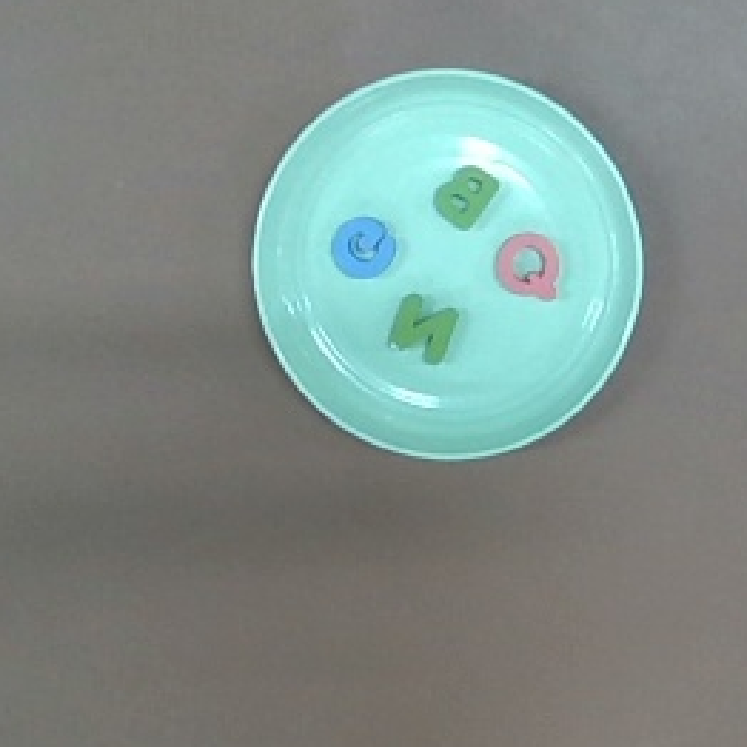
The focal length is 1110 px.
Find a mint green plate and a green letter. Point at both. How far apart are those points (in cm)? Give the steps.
Mint green plate: at (446, 238), depth ≈ 58.0 cm
Green letter: at (414, 329), depth ≈ 58.6 cm
Gap in the image plane ≈ 5.0 cm
Depth gap = 58.6 - 58.0 = 0.6 cm
Distance = √(gap in the image plane² + depth gap²) = √(5.0² + 0.6²) = 5.0 cm
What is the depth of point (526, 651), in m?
0.64
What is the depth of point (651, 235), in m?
0.58
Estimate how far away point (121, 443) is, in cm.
61.1
